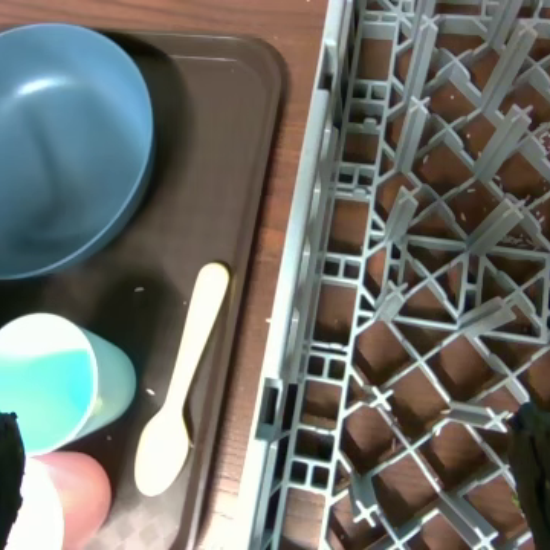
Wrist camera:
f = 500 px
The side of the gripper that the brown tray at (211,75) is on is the left.
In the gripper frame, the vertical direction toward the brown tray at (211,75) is up.
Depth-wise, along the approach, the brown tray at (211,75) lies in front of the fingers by 0.359m.
